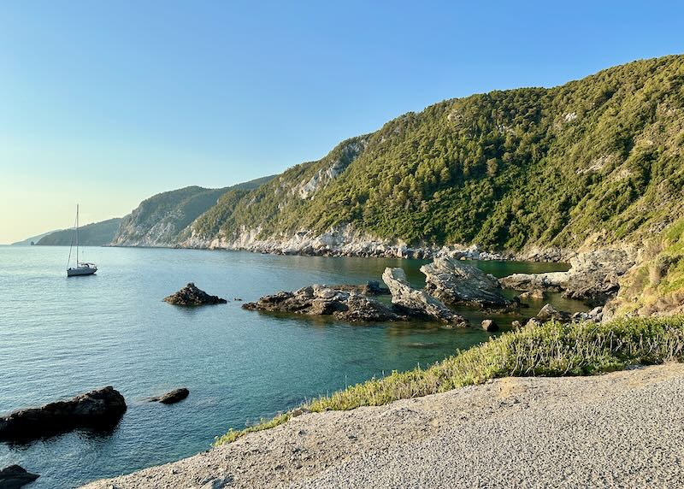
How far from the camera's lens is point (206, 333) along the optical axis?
42.6m

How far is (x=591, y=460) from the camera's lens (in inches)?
341

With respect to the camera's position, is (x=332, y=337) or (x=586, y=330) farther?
(x=332, y=337)

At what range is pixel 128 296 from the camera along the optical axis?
221 feet

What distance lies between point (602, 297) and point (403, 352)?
3604 cm

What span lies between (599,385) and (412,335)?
27312mm

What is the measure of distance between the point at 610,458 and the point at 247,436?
10257 millimetres

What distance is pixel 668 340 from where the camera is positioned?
15844mm

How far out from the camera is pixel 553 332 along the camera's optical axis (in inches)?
659

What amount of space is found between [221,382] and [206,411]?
16.4ft

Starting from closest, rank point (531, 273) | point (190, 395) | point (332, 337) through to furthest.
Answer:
1. point (190, 395)
2. point (332, 337)
3. point (531, 273)

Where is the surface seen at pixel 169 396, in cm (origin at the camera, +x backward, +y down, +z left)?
(-2431, 833, 945)

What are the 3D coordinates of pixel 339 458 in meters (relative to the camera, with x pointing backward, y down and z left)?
(-10.46, 5.06, 0.05)

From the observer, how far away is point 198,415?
22.4m

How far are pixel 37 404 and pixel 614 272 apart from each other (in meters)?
66.6

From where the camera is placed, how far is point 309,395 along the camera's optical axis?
83.9 ft

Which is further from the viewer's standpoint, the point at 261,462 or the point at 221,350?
the point at 221,350

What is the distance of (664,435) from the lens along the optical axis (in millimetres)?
9383

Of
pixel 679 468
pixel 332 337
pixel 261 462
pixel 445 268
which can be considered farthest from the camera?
pixel 445 268

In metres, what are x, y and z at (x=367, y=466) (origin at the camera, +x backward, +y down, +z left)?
(-9.57, 4.79, -0.54)

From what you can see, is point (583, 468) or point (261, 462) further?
point (261, 462)

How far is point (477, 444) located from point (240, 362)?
2543cm

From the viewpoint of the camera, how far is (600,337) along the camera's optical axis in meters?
16.7
